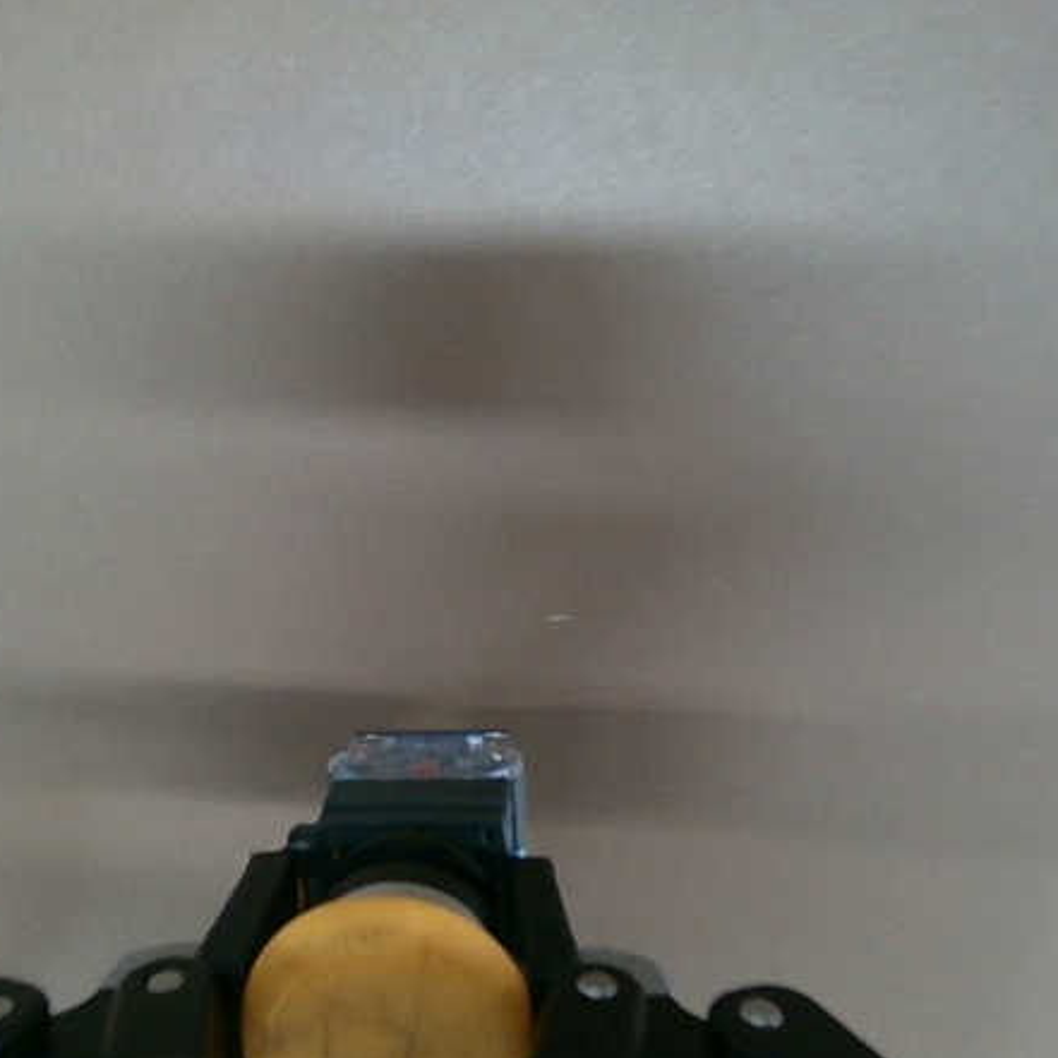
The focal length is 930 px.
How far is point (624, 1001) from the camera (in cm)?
11.3
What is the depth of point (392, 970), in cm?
11.2
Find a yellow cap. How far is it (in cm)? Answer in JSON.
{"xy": [385, 1004], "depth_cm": 11.2}
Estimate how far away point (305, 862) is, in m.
0.147
